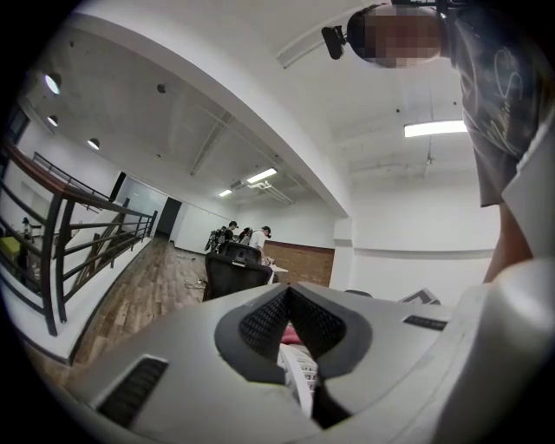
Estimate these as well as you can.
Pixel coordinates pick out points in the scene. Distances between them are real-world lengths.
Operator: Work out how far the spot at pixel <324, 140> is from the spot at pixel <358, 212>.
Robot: 1.72m.
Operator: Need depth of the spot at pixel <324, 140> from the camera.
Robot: 1.92m.
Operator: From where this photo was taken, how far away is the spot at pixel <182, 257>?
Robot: 3.46m.
